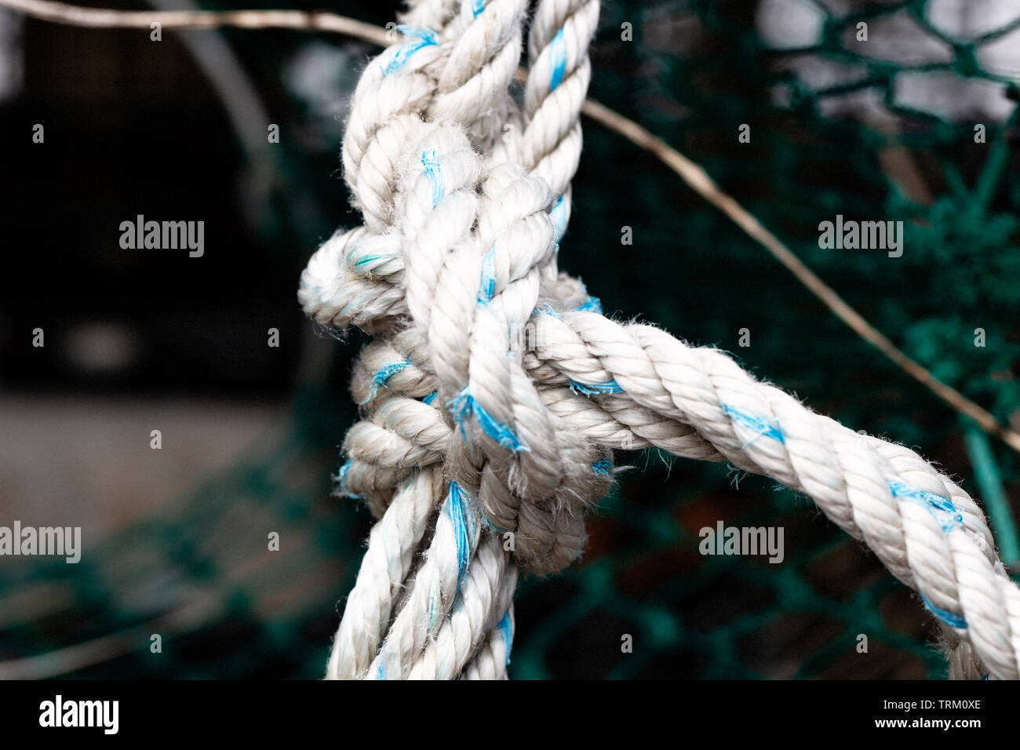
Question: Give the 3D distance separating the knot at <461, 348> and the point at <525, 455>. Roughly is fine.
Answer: 3 centimetres.

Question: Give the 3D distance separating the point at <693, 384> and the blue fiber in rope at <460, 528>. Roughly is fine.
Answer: 7 centimetres.

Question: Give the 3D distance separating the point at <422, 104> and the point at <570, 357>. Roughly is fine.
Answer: 9 centimetres.

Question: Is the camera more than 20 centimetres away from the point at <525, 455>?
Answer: Yep.

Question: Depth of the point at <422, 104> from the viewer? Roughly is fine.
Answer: 37 centimetres.

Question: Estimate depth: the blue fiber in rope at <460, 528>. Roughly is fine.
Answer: 35 centimetres.

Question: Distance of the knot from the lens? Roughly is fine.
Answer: 32 centimetres.

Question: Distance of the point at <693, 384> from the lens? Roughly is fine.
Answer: 32 centimetres.

